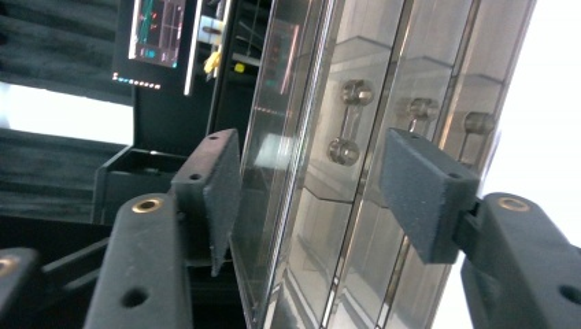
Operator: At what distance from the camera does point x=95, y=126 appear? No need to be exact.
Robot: Maybe 155 centimetres.
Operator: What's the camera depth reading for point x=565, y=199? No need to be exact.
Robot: I'd estimate 12 centimetres.
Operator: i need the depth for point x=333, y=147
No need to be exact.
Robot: It's about 13 centimetres away.
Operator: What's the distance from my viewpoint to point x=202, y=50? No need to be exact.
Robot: Roughly 130 centimetres from the viewpoint.
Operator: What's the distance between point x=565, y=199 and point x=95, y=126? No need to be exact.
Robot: It comes to 184 centimetres.
